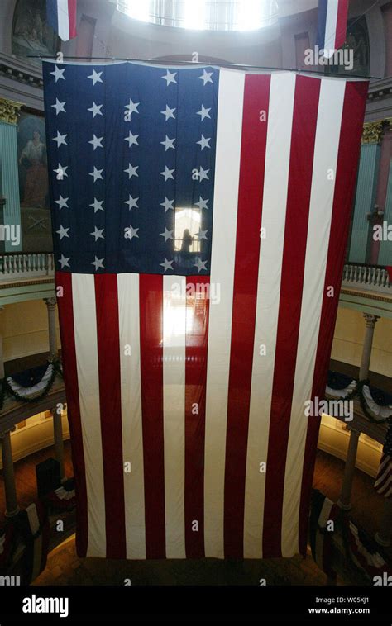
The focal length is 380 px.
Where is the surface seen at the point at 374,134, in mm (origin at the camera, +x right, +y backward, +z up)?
(5860, -12500, 5887)

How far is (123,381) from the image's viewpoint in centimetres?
659

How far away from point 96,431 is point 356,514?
10263 millimetres

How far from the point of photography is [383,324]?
14.5 meters

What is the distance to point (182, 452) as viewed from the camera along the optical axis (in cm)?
688

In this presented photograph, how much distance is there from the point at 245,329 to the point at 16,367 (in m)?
11.1

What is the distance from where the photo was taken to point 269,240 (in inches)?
244

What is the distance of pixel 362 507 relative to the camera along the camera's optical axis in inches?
508

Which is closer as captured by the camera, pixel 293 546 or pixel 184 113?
pixel 184 113

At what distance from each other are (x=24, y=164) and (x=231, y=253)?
993 cm

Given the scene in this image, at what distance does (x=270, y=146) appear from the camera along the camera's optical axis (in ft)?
19.6

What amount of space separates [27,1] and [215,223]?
11234 mm

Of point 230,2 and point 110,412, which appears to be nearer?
point 110,412

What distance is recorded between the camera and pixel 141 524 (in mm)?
7141

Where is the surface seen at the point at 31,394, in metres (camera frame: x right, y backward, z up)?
(-4.76, -10.97, -2.35)

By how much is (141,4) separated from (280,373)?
1448 centimetres

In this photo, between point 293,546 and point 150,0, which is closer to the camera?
point 293,546

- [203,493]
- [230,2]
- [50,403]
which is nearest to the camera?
[203,493]

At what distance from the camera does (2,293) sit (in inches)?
396

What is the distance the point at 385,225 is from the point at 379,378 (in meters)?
5.74

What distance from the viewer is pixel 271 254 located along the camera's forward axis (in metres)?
6.22

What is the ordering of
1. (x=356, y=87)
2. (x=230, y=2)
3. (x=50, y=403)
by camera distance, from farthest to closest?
(x=230, y=2) → (x=50, y=403) → (x=356, y=87)

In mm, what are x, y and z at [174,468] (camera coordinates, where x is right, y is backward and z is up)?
(-386, -6949, -2850)
